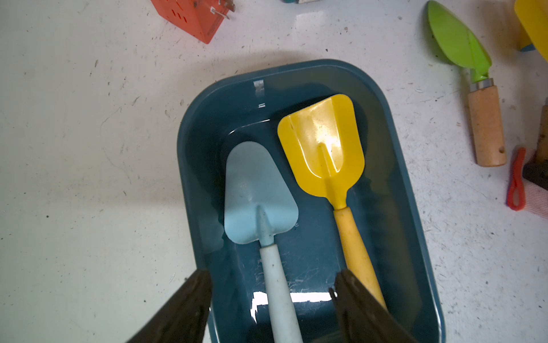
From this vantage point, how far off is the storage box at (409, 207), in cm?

15.5 cm

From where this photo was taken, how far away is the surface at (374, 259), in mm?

197 mm

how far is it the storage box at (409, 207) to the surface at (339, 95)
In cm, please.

10.6 cm

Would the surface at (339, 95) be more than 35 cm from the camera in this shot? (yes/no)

no

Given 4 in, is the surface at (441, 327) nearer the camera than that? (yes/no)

no

